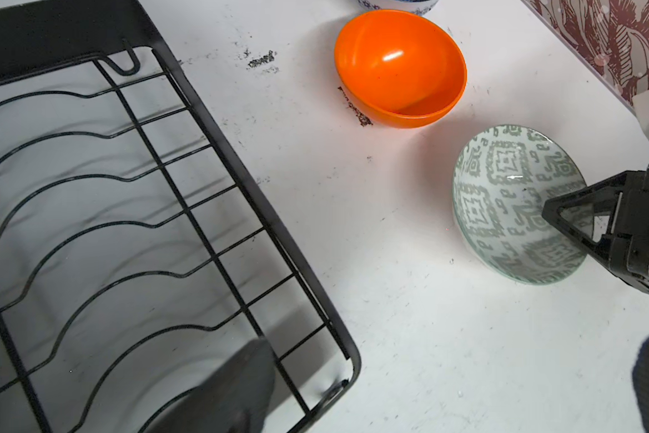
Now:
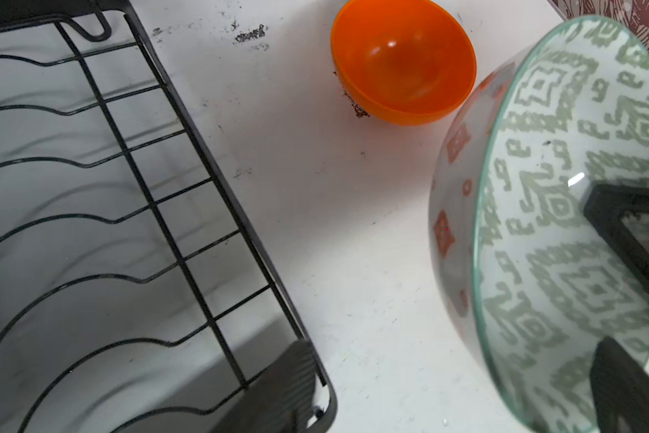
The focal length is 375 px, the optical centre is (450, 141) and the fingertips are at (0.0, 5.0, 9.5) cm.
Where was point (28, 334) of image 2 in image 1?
[85, 330]
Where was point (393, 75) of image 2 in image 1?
[392, 85]
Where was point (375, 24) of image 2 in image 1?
[373, 42]
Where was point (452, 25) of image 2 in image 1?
[443, 37]
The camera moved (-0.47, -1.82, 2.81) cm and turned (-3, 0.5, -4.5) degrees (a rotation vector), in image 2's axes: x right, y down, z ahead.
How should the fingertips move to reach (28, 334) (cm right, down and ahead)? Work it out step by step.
Same point in image 1: (85, 330)
Lens distortion: small
With the camera's turn undone = (85, 330) rotated by (3, -0.5, 4.5) degrees = (74, 279)
Shift in y = 279 − 334 = -55 px
Pixels from centre = 279 − 141 = 138 px
Depth = (focal length × move down − pixels from centre × move ahead) ÷ shift = (375 × (-1.82) − 138 × 2.81) ÷ (-55) = (-682.5 − 387.78) ÷ (-55) = -1070.28 ÷ (-55) = 19.5 cm
Right of the camera ≈ -22.0 cm
Down from the camera ≈ 9.5 cm
Offset = (right, down, depth) − fingertips = (-22.0, 9.5, 19.5) − (0.0, 5.0, 9.5) = (-22.0, 4.5, 10.0) cm
Between the fingers? no
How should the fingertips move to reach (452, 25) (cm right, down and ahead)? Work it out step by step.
Same point in image 1: (443, 37)
Lens distortion: small
With the camera's turn undone = (443, 37) rotated by (3, -0.5, 4.5) degrees = (449, 15)
Shift in y = 15 − 25 = -10 px
Pixels from centre = 15 − 141 = -126 px
Depth = (focal length × move down − pixels from centre × move ahead) ÷ shift = (375 × (-1.82) − (-126) × 2.81) ÷ (-10) = (-682.5 − (-354.06)) ÷ (-10) = -328.44 ÷ (-10) = 32.8 cm
Right of the camera ≈ 0.2 cm
Down from the camera ≈ -9.5 cm
Offset = (right, down, depth) − fingertips = (0.2, -9.5, 32.8) − (0.0, 5.0, 9.5) = (0.2, -14.5, 23.3) cm
Between the fingers? no
